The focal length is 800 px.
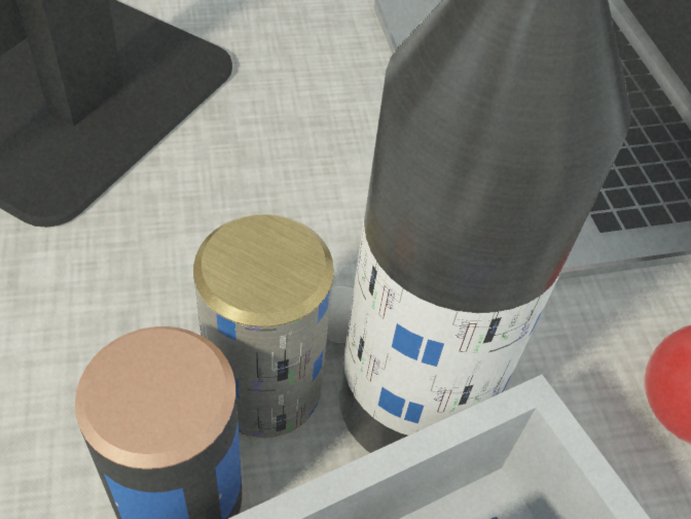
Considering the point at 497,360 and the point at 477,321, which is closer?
the point at 477,321

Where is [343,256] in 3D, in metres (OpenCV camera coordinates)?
(-0.001, -0.002, 0.533)

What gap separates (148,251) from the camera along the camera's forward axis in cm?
52.3

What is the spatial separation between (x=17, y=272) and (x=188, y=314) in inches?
4.53

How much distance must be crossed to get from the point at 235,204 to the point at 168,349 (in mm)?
228

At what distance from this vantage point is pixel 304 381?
41.2 cm

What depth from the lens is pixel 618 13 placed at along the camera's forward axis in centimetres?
70.6

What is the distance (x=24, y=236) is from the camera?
0.52 meters

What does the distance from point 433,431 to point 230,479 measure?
97 mm

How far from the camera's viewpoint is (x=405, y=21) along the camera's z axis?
0.68 m

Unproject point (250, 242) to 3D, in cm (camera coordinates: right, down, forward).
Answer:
(-4.5, -0.8, 37.9)

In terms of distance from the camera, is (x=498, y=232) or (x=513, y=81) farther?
(x=498, y=232)

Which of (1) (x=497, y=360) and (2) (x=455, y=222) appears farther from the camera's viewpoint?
(1) (x=497, y=360)

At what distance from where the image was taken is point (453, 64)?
0.846ft

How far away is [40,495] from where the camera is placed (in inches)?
16.49

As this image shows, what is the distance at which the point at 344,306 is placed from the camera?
1.537 ft

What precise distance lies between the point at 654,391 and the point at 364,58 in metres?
0.36
